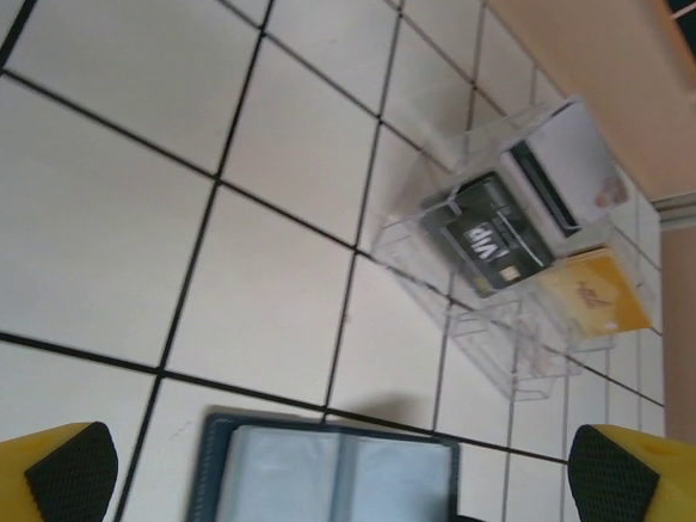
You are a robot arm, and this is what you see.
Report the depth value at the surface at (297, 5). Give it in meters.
Looks like 0.299 meters.

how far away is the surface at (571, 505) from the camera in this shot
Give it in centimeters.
About 44.3 centimeters from the camera.

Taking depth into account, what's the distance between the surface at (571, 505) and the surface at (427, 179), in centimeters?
Close to 34.0 centimeters.

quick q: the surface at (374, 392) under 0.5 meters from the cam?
yes

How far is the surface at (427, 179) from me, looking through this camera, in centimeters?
Somewhere near 36.3 centimeters.

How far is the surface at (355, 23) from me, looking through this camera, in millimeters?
Depth: 333 millimeters.

